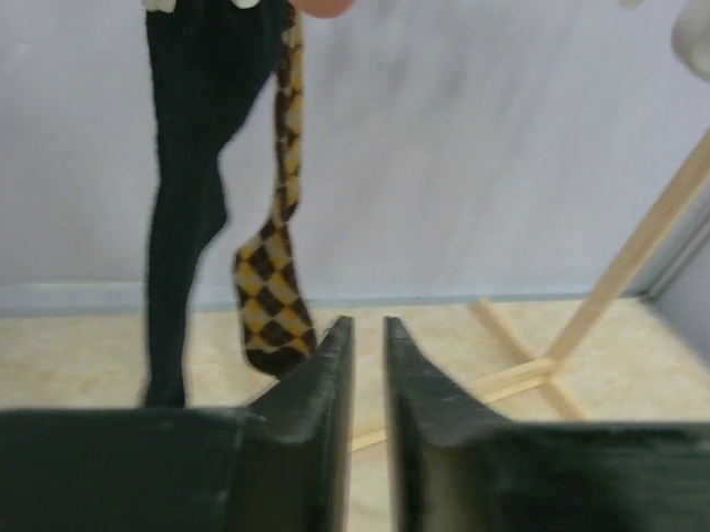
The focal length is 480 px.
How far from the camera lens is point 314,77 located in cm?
45.8

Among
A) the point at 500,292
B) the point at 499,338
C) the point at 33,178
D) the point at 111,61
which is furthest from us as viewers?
the point at 500,292

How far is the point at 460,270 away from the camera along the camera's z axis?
0.697 meters

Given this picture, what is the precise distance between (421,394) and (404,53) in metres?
0.449

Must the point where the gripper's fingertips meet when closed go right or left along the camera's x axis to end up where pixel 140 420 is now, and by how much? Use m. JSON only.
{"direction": "left", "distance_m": 0.020}

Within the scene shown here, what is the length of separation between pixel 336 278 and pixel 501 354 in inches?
9.37

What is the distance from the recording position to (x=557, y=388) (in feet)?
1.875

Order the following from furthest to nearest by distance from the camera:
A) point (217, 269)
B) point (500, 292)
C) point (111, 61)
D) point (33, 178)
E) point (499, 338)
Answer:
point (500, 292)
point (499, 338)
point (217, 269)
point (33, 178)
point (111, 61)

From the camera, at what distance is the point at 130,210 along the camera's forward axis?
19.38 inches

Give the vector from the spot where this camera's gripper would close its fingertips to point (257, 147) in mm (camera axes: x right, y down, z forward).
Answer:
(-102, -139, 339)

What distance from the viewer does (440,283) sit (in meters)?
0.699

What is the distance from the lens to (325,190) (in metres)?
0.542

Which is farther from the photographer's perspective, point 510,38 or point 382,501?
point 510,38

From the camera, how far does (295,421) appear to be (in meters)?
0.072

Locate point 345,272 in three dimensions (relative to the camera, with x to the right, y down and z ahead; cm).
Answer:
(-1.2, 0.8, 62.9)

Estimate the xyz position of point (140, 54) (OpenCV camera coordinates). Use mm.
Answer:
(-180, -177, 403)

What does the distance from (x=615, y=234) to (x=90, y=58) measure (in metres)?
0.737

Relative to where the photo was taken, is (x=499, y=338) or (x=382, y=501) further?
(x=499, y=338)

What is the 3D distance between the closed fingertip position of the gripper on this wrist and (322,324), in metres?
0.445

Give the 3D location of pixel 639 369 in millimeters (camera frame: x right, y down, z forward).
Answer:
(409, 149, 672)

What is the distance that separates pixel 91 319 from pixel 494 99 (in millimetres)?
494

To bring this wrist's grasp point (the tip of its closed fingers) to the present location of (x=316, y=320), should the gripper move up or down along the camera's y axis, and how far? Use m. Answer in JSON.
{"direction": "down", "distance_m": 0.048}

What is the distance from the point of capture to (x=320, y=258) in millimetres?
604

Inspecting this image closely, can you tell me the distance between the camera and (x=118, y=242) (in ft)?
1.680

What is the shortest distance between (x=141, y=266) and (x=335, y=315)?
0.232 meters

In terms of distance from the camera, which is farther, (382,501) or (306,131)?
(306,131)

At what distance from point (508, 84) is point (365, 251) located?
25.7cm
